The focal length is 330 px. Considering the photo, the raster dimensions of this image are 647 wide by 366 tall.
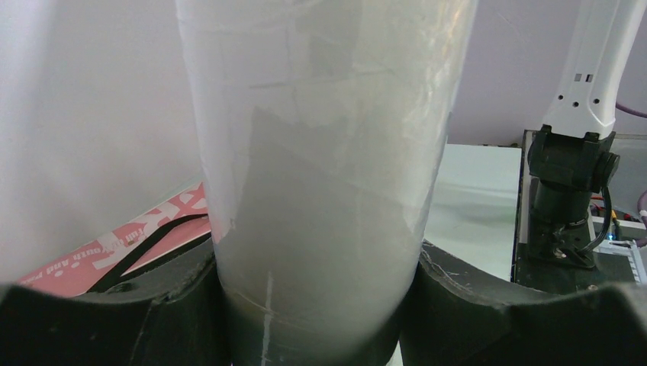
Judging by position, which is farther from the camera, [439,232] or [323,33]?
[439,232]

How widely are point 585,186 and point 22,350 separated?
499 millimetres

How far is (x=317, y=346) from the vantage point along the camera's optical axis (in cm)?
8.4

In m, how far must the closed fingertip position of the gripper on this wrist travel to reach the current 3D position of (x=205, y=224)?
0.51

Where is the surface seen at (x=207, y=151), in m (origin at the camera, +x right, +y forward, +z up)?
(-0.025, 0.070, 0.007)

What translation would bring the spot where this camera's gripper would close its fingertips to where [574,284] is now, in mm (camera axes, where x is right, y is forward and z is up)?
(298, 236, -101)

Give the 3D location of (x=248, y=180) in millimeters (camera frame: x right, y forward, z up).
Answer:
(-16, 66, 1)

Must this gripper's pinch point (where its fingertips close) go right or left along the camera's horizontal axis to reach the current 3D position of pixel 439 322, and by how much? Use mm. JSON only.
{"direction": "right", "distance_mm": 30}

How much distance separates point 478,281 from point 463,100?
768 millimetres

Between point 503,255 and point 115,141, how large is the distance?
746mm

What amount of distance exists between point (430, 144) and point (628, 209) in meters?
0.59

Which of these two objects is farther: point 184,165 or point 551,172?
point 184,165

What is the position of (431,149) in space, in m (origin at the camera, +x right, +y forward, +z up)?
(0.023, 0.070, 0.007)

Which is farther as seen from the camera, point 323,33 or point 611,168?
point 611,168

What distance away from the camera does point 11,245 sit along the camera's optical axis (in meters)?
0.55

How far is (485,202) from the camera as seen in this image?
0.55 metres

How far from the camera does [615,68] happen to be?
340mm

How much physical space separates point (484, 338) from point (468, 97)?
0.79 m

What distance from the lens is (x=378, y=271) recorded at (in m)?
0.08

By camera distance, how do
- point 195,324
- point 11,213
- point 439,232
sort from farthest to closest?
point 11,213
point 439,232
point 195,324

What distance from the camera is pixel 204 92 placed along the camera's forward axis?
0.208 feet

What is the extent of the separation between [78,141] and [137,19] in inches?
11.22

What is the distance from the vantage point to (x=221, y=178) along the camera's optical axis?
7.0cm

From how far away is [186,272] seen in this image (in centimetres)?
8.4

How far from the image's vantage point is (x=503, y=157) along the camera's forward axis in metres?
0.66

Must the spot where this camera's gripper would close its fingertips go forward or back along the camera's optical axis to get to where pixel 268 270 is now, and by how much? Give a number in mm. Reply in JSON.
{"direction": "back", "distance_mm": 75}

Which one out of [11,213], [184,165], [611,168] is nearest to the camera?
[611,168]
